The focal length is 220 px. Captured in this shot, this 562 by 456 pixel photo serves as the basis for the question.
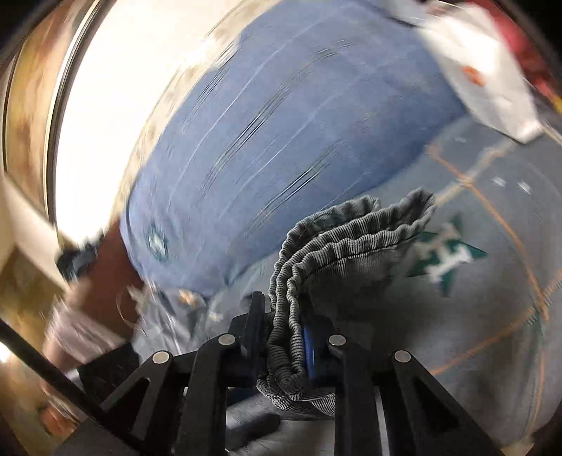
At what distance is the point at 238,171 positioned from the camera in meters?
0.49

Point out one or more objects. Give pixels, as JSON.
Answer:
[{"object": "pants", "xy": [337, 246]}, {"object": "bedspread", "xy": [492, 316]}]

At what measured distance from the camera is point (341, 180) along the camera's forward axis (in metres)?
0.44

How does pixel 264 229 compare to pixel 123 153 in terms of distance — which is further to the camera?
pixel 123 153

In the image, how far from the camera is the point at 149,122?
689 mm

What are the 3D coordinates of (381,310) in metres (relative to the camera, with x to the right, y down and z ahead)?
(0.129, 0.086, 0.238)

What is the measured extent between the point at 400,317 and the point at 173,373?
0.791 ft

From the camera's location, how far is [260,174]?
18.96 inches

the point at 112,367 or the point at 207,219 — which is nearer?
the point at 112,367

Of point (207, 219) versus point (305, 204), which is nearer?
point (305, 204)

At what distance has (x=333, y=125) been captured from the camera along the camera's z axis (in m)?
0.38

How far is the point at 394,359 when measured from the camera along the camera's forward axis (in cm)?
6.4

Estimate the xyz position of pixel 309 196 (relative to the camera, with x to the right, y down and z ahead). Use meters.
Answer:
(0.072, -0.103, 0.481)

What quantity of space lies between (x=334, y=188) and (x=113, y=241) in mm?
1042

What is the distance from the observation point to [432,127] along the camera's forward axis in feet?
1.05

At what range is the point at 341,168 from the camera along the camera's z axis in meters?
0.43

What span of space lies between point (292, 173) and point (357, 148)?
15.4cm

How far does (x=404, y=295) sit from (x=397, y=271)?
1.44 inches
